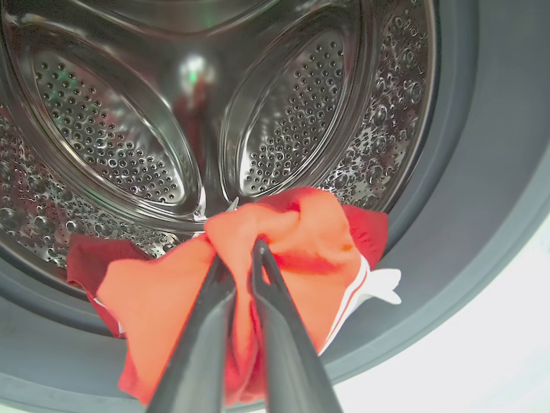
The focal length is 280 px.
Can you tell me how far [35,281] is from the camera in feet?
0.506

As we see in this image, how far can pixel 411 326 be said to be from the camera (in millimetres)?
183

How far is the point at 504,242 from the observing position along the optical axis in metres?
0.157

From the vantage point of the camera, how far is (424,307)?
17.1cm

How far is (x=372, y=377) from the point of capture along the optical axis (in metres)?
0.209
